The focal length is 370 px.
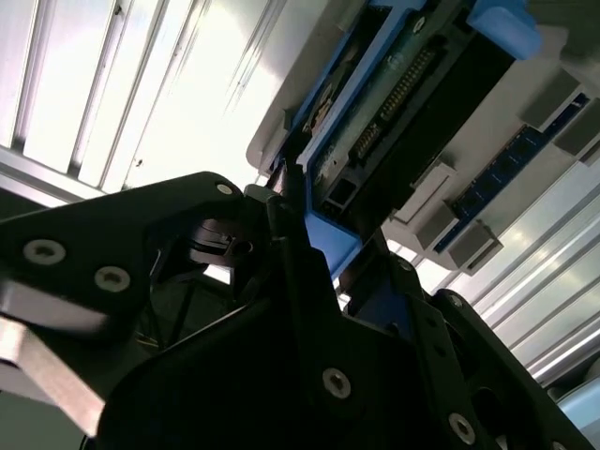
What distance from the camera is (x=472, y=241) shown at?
291 mm

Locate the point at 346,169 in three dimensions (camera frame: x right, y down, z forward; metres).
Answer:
(0.015, -0.017, 0.114)

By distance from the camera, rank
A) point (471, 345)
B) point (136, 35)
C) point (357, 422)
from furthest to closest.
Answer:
point (136, 35) > point (471, 345) > point (357, 422)

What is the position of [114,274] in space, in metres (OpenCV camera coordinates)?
(-0.033, 0.009, 0.066)

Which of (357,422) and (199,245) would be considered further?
(199,245)

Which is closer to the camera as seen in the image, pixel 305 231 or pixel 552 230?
pixel 305 231

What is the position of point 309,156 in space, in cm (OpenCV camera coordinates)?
(0.4, -2.6, 14.5)

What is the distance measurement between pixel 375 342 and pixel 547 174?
0.876 feet

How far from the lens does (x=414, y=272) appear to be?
118 millimetres

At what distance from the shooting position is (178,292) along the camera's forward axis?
136.3cm

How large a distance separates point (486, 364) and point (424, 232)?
0.202 metres

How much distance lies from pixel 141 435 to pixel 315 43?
233 mm

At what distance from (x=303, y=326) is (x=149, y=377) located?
0.091 feet

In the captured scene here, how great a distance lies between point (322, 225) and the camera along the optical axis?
116 millimetres

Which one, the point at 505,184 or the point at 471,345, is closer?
the point at 471,345

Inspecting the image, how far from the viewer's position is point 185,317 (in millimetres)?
1320

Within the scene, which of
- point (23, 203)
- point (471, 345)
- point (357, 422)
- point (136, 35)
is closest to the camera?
point (357, 422)

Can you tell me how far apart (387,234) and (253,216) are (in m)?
0.205

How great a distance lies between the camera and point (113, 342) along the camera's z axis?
0.063 m

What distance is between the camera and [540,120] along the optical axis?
23.5 cm

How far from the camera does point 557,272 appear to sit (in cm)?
33.4

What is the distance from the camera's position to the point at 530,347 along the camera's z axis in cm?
38.6

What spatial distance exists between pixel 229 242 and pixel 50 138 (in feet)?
0.764
